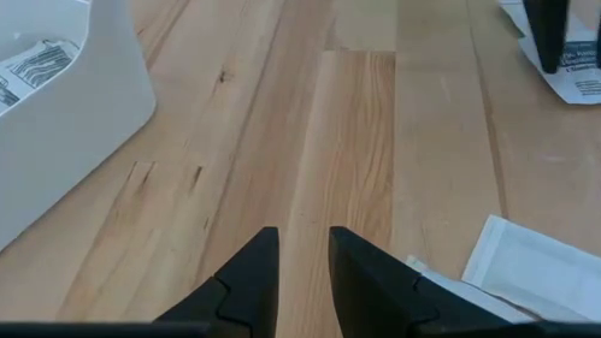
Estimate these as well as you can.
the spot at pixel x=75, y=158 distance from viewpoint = 18.6 cm
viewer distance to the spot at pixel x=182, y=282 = 15.9 cm
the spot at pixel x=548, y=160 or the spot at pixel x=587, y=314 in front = the spot at pixel x=587, y=314
